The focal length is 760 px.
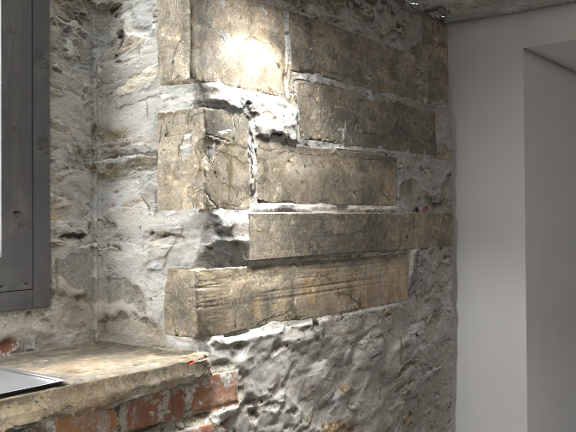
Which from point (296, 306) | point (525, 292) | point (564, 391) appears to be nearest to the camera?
point (296, 306)

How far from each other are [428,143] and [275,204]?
0.89 meters

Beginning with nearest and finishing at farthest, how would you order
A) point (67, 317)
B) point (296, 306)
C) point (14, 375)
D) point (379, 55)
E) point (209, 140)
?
1. point (14, 375)
2. point (209, 140)
3. point (67, 317)
4. point (296, 306)
5. point (379, 55)

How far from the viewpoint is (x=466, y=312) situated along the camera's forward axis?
287 cm

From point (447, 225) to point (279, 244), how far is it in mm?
973

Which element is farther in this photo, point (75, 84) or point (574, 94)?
point (574, 94)

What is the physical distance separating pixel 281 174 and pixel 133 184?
395mm

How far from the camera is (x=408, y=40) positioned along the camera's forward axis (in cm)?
261

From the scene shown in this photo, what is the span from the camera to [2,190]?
1.86m

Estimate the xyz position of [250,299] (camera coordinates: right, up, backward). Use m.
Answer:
(-0.10, -0.22, -1.99)

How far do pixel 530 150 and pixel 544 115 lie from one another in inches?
8.3

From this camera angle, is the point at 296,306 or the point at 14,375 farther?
the point at 296,306

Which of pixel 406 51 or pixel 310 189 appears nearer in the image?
pixel 310 189

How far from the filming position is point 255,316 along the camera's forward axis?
2.00 meters

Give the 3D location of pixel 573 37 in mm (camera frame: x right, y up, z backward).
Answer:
(1003, 629, -2602)

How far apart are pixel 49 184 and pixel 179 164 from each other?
339 millimetres

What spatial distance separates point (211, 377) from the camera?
1852 millimetres

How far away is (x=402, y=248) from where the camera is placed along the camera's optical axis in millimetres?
2585

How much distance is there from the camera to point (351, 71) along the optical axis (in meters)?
2.35

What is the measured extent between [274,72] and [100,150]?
51 cm

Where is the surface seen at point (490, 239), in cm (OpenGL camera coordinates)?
(76, -9, -281)

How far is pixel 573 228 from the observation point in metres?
3.13

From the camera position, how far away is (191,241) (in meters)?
1.89
